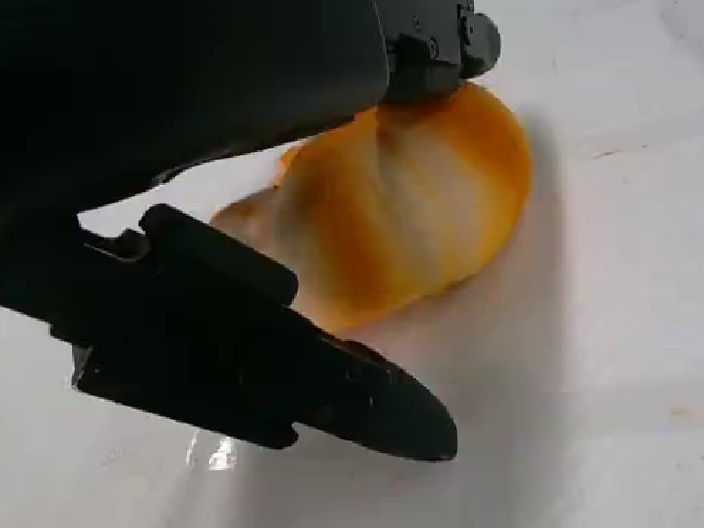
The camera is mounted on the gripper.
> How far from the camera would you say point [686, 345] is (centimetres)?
12.4 centimetres, roughly.
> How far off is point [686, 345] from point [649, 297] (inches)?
I'd say 0.6 inches.
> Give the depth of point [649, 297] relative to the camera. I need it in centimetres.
13.6 centimetres or so.
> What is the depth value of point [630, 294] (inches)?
The depth is 5.5 inches.
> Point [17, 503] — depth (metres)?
That's 0.190 metres.
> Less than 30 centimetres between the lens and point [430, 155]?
yes
